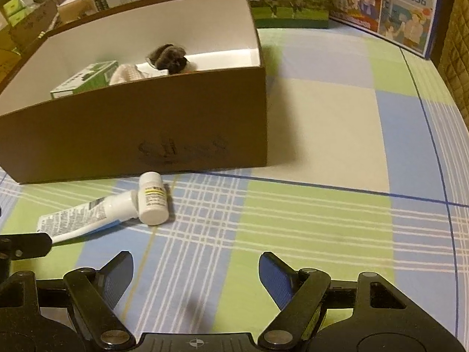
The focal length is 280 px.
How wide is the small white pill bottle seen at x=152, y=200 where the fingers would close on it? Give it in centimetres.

About 3 centimetres

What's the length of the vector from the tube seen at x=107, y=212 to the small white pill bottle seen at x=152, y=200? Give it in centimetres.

About 5 centimetres

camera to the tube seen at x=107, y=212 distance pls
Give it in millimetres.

About 258 millimetres

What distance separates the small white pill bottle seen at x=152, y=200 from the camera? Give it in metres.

About 0.25 metres

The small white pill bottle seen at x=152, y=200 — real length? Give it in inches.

About 2 inches

